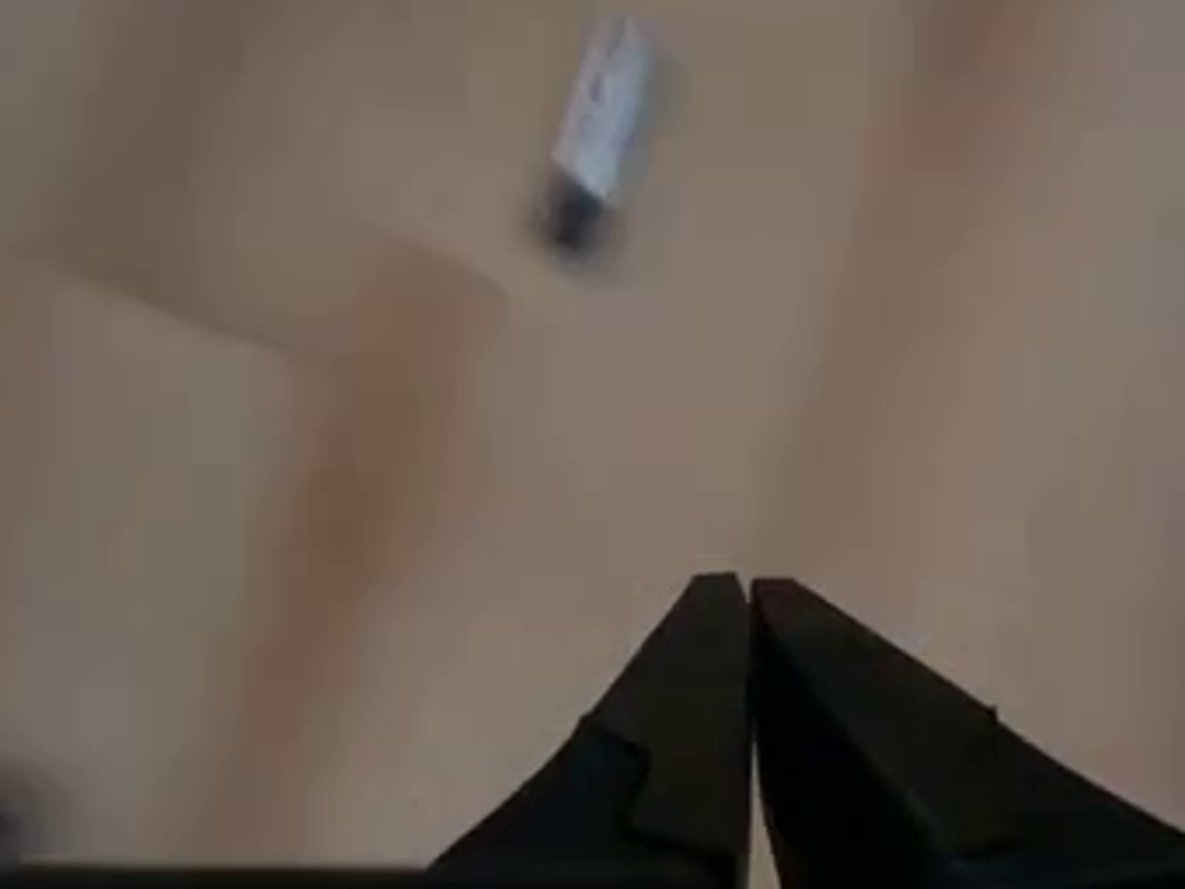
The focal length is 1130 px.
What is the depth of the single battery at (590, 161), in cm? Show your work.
Physical span: about 4.4 cm
Endpoints: (561, 251), (636, 26)
Span in pixels = sqrt((636 - 561)^2 + (251 - 26)^2) = 237 px
Depth = focal length * physical span / span in pixels = 1130 * 4.4 / 237 = 21.0 cm
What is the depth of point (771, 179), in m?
0.219
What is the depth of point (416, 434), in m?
0.200
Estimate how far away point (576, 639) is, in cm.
21.2
